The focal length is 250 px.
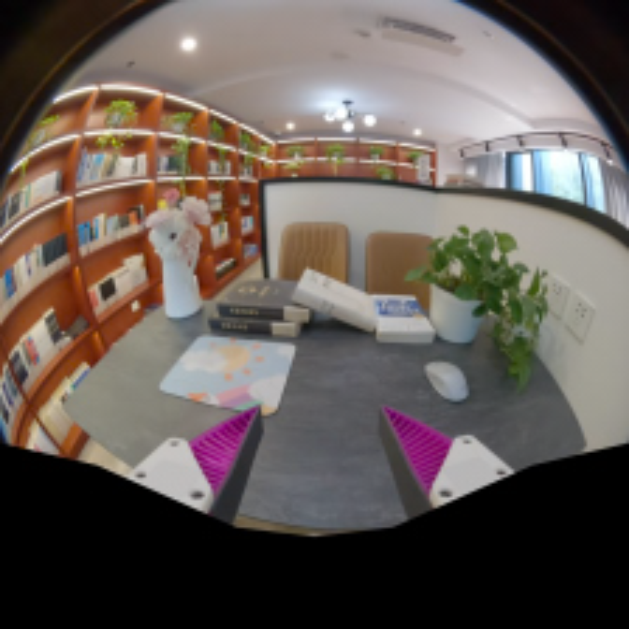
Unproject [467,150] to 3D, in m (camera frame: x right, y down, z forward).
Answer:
(2.625, -2.816, 2.843)

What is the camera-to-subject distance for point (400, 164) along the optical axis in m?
3.850

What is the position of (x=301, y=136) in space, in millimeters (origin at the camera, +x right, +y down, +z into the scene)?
(-252, -3379, 3773)

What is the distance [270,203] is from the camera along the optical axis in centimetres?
146.3

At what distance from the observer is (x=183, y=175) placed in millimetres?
1784

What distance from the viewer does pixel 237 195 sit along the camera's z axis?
289.5 centimetres

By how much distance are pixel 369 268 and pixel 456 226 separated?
0.543 m

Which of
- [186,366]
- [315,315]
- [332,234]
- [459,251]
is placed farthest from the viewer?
[332,234]

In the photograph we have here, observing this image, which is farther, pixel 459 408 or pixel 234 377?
pixel 234 377

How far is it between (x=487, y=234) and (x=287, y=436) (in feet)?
1.678

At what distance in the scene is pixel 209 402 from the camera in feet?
1.247

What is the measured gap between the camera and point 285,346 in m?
0.535

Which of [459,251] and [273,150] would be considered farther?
[273,150]

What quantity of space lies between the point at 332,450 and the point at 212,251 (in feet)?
8.691

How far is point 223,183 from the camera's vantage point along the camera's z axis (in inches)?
105.63

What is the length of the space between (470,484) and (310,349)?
1.558 ft

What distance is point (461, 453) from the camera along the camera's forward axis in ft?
0.260

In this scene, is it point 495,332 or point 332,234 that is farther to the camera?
point 332,234

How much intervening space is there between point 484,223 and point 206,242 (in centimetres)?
250.7

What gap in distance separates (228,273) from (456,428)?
10.382 feet

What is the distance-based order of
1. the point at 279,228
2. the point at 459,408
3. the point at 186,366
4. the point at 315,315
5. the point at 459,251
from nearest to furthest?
the point at 459,408 → the point at 459,251 → the point at 186,366 → the point at 315,315 → the point at 279,228

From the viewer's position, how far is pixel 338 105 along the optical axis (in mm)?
2336

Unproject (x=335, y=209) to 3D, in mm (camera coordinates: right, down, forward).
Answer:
(127, -652, 1435)
